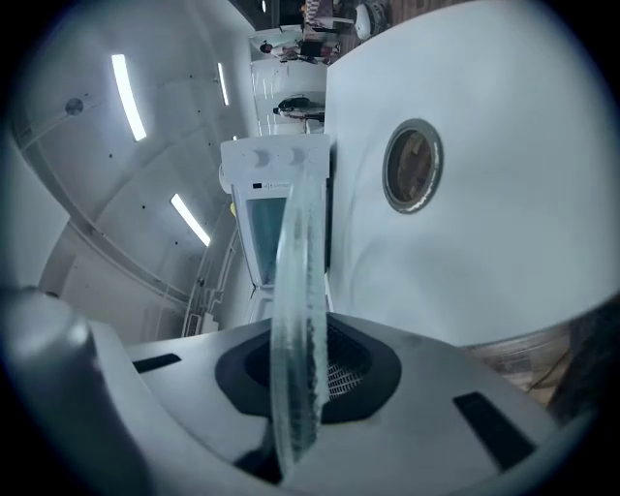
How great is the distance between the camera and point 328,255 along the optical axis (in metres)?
0.455

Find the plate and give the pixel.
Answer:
(295, 311)

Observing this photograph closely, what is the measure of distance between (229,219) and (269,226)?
3.998 meters

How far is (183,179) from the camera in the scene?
7.885ft

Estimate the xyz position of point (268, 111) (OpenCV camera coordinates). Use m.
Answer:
(-1.216, -3.815, 3.232)

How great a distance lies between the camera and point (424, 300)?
0.242 feet

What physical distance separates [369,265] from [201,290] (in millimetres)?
3619

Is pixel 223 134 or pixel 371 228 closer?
pixel 371 228

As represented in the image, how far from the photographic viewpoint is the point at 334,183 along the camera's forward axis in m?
0.337

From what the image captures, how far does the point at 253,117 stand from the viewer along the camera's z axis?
3.389 m

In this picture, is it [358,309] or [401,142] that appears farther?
[358,309]

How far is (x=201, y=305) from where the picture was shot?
2.597m

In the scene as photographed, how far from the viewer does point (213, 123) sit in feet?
9.430

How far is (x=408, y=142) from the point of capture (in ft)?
0.258

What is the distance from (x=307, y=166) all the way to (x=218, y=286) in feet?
11.738

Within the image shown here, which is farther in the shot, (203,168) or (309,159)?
(203,168)

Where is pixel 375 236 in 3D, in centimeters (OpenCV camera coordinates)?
(6.9, -0.9, 14.9)

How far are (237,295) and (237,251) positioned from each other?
1.296 meters
